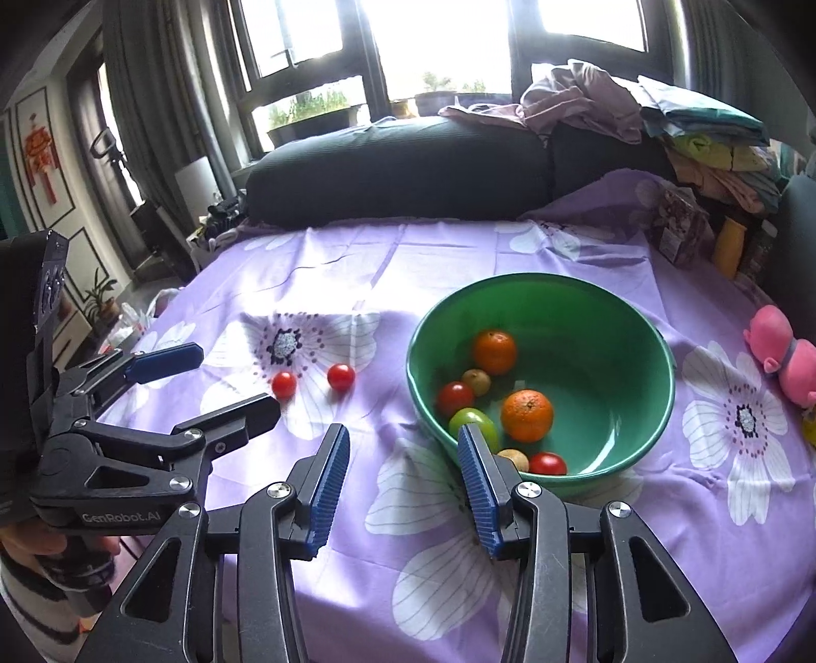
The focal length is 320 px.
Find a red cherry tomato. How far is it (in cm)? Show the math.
Location: (454, 397)
Endpoints: (437, 407), (472, 388)
Size in pixels = √((472 - 437)² + (407 - 388)²) = 40 px
Real size ≈ 3.3 cm
Depth = focal length · real size / size in pixels = 320 · 3.3 / 40 = 26.4 cm
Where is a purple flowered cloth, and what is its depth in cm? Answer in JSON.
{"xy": [403, 583], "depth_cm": 15.5}
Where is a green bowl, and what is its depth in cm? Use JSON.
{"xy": [590, 353], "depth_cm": 27.0}
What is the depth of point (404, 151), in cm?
56.1
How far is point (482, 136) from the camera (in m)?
0.51
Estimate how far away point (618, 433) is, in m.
0.21
